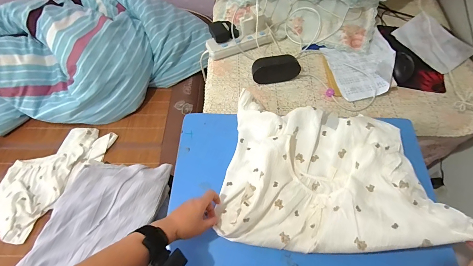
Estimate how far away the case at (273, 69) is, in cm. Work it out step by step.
Opposite edges: (251, 73), (300, 66)
Physical span ≈ 14.3 cm
Apparent span = √((300 − 251)² + (73 − 66)²) = 49 px
Focal length ≈ 250 px
Distance = focal length × physical span / apparent span = 250 × 14.3 / 49 = 73.0 cm
